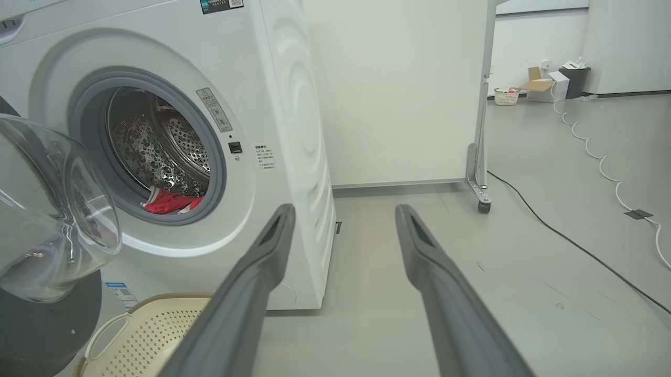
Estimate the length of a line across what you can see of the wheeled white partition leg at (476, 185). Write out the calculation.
Real span ≈ 25.9 cm
Endpoints: (467, 149), (484, 212)
Apparent span = sqrt((484 - 467)^2 + (212 - 149)^2) = 65 px
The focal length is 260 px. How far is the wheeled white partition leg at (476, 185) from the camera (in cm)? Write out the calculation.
Depth = focal length * real span / apparent span = 260 * 25.9 / 65 = 103.6 cm
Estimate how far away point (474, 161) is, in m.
1.045
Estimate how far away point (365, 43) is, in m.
0.853
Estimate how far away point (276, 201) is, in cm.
50.1
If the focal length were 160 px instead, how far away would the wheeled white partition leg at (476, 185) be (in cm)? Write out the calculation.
Depth = focal length * real span / apparent span = 160 * 25.9 / 65 = 63.8 cm
